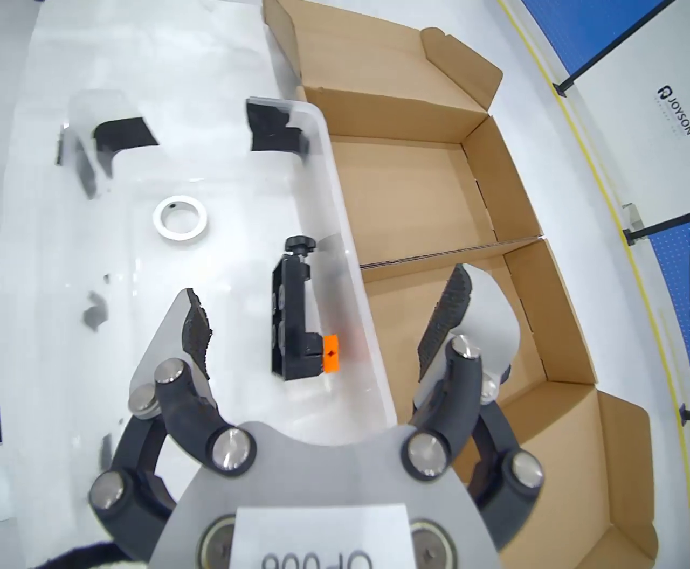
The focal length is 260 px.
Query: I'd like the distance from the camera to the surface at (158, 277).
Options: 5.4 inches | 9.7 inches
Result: 9.7 inches
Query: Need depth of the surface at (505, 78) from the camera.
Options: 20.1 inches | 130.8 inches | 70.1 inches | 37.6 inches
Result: 70.1 inches
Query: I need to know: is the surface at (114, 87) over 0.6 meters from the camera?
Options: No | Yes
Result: No
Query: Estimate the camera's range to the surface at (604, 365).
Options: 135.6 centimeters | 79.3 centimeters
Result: 135.6 centimeters
